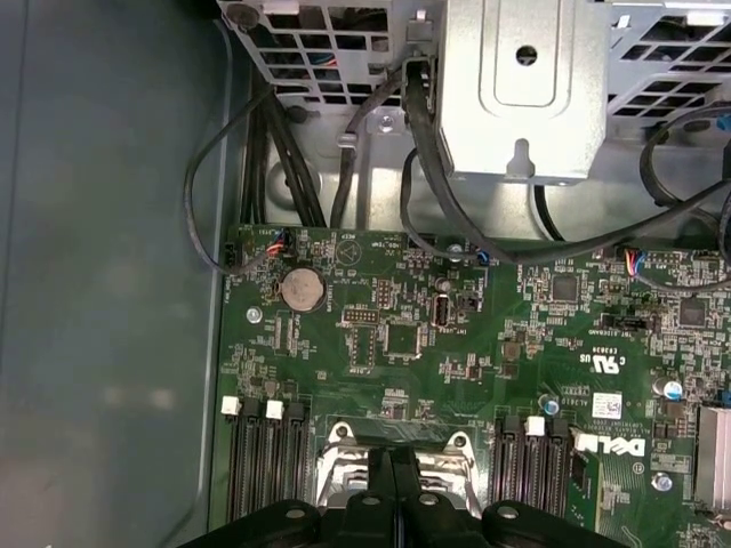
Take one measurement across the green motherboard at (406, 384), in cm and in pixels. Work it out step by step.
Real size ≈ 23.4 cm
Edge pixels: (218, 376), (719, 399)
Apparent size = √((719 − 218)² + (399 − 376)²) = 502 px
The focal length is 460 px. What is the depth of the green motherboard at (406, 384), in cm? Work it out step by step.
Distance from the camera = focal length × real size ÷ apparent size = 460 × 23.4 ÷ 502 = 21.4 cm
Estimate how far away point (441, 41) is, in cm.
13.9
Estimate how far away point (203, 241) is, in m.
0.20
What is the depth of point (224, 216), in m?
0.22
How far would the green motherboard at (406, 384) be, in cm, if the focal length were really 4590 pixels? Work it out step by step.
Distance from the camera = focal length × real size ÷ apparent size = 4590 × 23.4 ÷ 502 = 214.0 cm
